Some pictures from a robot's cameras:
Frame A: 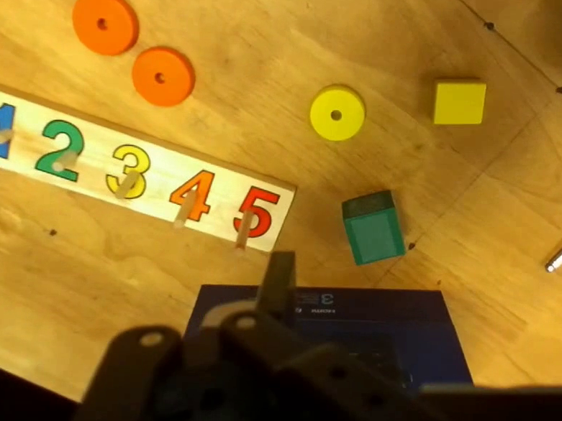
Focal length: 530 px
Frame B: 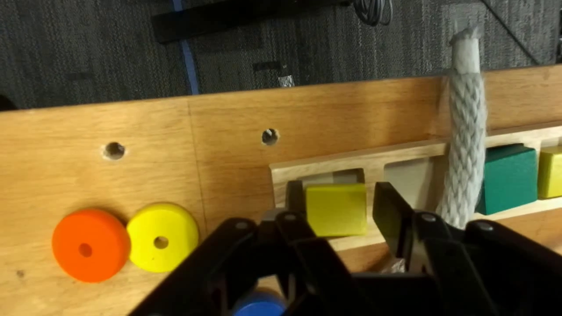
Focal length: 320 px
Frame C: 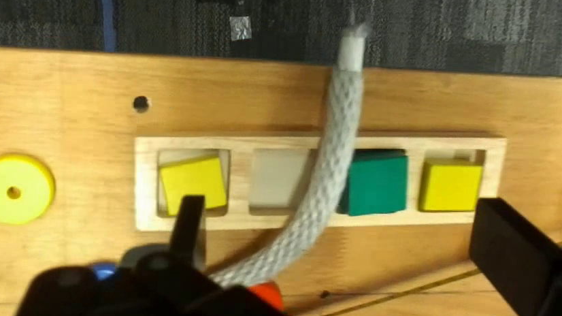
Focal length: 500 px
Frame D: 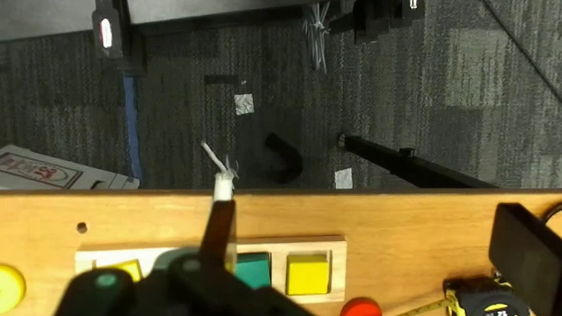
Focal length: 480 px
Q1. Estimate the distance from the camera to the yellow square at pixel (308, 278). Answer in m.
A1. 0.391 m or so.

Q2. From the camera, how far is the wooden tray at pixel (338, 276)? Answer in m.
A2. That's 0.399 m.

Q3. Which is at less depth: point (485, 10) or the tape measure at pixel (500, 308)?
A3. It looks like the tape measure at pixel (500, 308) is nearer.

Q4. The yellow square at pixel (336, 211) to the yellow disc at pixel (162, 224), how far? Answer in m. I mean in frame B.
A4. Close to 0.090 m.

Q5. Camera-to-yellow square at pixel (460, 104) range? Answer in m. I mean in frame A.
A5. I'd say 0.333 m.

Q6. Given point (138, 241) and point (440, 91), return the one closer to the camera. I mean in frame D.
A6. That's point (138, 241).

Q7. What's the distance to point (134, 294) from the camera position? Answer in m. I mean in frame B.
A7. It's 0.181 m away.

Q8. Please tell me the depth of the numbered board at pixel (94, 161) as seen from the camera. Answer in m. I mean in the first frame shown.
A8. 0.374 m.

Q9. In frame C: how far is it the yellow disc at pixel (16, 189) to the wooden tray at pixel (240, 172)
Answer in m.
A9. Around 0.119 m.

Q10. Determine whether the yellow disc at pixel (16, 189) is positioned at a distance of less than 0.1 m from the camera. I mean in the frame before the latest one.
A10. no

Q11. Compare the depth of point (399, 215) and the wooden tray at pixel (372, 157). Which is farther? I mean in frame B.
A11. The wooden tray at pixel (372, 157) is more distant.

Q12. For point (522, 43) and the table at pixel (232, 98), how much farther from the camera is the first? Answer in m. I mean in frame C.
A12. 1.019 m.

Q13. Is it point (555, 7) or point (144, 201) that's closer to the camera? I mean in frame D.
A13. Point (144, 201) is nearer the lens.

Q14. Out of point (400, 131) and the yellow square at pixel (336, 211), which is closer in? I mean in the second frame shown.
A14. The closer one is the yellow square at pixel (336, 211).

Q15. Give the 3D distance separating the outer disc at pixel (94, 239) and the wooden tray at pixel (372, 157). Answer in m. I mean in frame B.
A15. About 0.147 m.

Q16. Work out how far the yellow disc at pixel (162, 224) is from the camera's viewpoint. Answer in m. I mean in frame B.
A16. Around 0.166 m.

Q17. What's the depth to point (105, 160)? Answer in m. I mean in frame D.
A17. The depth is 1.223 m.

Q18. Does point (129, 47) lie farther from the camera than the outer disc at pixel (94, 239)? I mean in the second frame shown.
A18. yes

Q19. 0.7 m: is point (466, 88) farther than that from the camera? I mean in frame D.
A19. yes

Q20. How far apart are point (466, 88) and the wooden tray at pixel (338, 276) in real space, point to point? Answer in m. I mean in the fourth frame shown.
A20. Close to 1.081 m.

